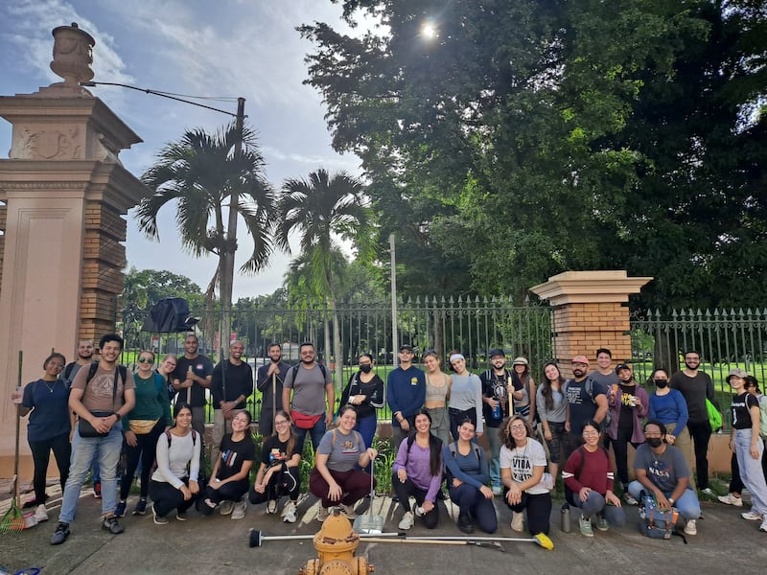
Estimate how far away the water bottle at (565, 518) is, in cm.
478.1
